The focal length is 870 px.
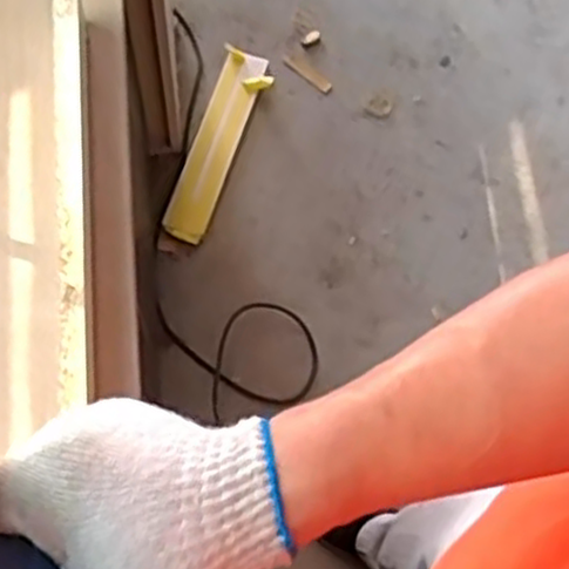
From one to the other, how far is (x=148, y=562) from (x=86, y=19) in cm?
54.5

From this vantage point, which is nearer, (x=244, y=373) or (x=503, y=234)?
(x=244, y=373)

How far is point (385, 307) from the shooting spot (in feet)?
5.02

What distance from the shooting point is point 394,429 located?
1.140 ft

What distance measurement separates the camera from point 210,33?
1710 mm

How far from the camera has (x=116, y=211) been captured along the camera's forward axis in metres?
0.67

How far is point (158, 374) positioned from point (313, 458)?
1078 mm

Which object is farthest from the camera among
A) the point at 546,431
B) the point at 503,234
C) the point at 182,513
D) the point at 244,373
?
the point at 503,234

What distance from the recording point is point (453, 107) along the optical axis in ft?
5.49

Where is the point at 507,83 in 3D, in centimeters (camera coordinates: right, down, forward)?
(42.6, -38.3, 171.4)

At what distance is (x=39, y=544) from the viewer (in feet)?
1.07

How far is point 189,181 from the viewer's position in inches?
62.07

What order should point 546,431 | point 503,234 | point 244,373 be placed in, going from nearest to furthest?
point 546,431
point 244,373
point 503,234

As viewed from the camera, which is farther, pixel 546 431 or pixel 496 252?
pixel 496 252

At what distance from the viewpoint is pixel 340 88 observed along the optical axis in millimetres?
1691

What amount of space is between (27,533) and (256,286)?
119.3cm

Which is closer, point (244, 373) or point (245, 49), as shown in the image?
point (244, 373)

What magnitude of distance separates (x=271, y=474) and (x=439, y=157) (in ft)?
4.47

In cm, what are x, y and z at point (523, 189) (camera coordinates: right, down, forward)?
(43.6, -17.2, 162.4)

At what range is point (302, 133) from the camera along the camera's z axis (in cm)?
163.6

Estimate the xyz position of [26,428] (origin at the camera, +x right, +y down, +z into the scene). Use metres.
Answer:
(-0.187, 0.104, 0.619)

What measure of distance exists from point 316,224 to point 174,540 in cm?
127.5

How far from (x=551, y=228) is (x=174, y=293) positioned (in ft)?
2.29
